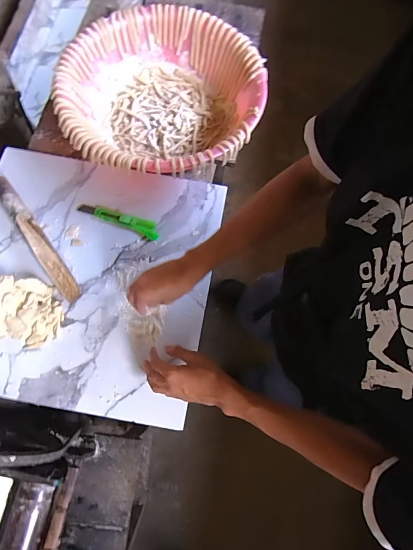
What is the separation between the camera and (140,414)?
57.8 cm

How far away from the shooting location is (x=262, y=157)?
1.875m

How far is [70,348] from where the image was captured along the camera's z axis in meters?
0.608

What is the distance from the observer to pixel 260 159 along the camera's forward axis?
1.868 m

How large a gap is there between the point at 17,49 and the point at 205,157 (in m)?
1.722

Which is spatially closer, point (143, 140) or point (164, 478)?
point (143, 140)

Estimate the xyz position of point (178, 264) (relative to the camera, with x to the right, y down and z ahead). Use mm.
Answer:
(-45, -16, 528)

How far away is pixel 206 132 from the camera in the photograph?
2.511 feet

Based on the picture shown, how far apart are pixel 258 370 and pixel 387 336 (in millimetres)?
1070

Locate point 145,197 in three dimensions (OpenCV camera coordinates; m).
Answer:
(-0.132, -0.166, 0.710)

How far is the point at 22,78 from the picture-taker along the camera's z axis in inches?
71.90

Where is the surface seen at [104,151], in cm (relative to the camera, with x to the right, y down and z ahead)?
(-19.1, -23.1, 61.7)

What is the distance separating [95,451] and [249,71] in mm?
914

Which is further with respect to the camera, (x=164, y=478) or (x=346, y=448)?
(x=164, y=478)

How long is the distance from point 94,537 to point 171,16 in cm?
115.5

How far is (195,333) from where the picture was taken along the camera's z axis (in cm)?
62.9

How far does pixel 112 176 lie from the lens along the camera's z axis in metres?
0.718

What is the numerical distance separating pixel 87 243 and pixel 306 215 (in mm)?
432

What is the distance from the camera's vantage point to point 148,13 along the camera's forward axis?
0.730 metres

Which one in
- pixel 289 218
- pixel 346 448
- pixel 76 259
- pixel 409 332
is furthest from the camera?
pixel 76 259

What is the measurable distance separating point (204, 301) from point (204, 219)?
176 mm

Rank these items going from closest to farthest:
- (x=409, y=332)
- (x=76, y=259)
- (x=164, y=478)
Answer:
1. (x=409, y=332)
2. (x=76, y=259)
3. (x=164, y=478)

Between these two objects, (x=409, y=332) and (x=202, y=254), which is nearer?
(x=409, y=332)
